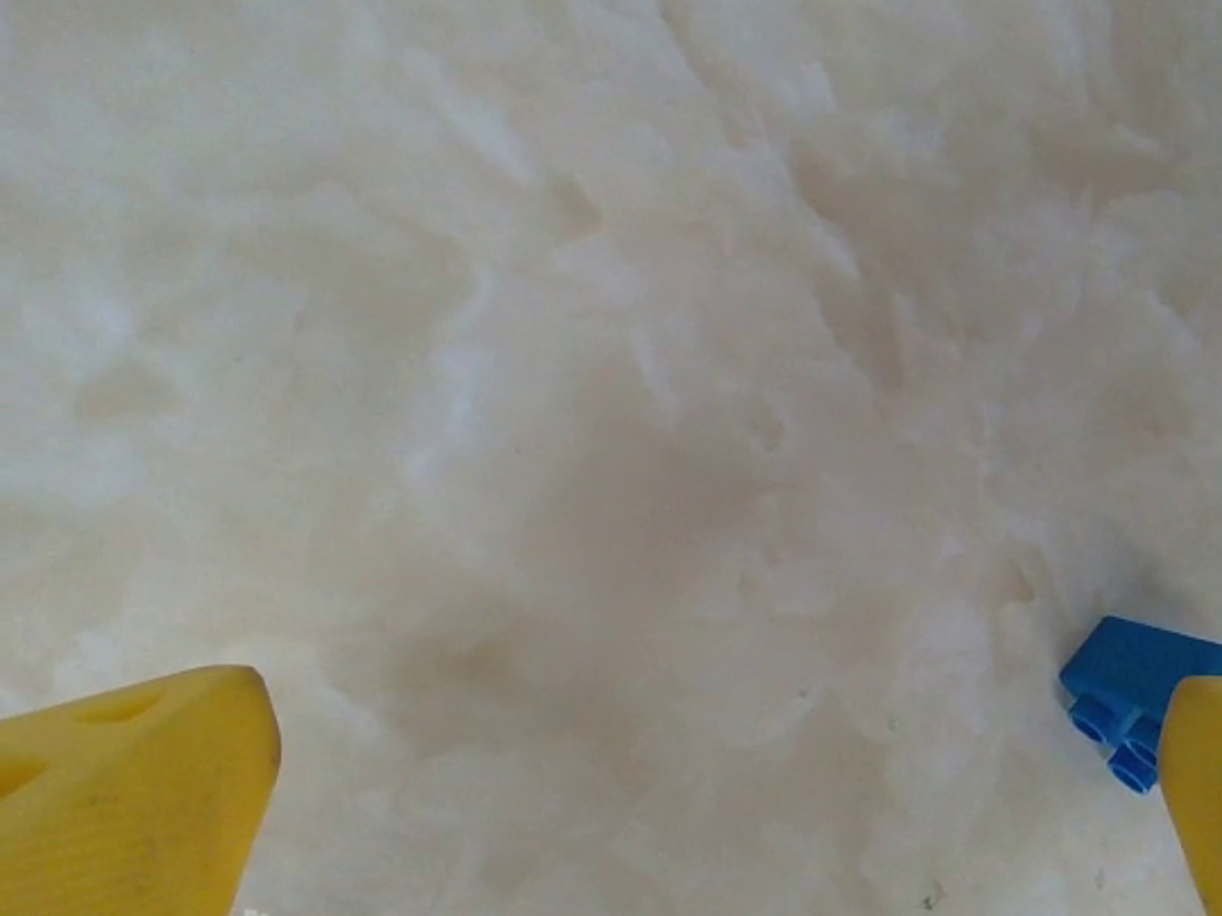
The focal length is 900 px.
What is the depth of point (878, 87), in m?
0.187
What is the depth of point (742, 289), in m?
0.175
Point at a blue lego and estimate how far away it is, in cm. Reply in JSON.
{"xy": [1125, 669], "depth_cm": 18.4}
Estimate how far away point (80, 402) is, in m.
0.138
